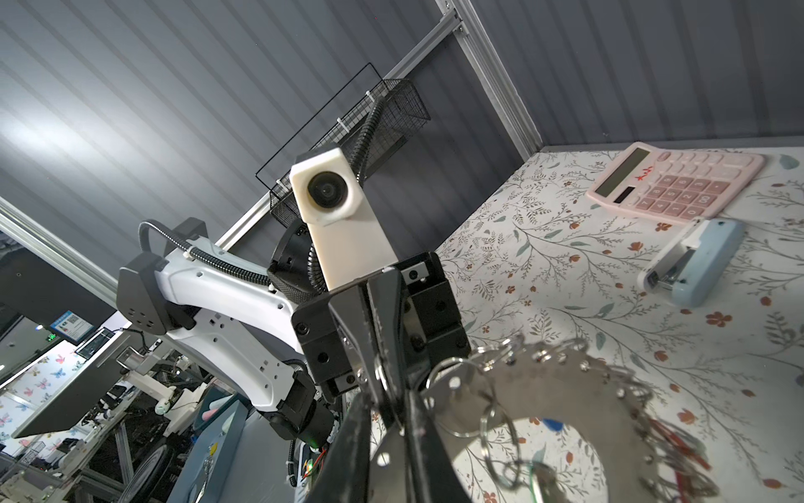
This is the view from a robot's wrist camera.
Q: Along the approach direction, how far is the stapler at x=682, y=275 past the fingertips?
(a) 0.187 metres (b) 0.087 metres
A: a
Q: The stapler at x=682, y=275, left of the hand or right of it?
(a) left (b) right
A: b
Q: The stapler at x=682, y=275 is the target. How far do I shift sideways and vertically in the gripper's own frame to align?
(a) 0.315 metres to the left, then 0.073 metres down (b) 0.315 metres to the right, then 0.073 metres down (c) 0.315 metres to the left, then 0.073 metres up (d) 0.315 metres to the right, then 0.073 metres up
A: b
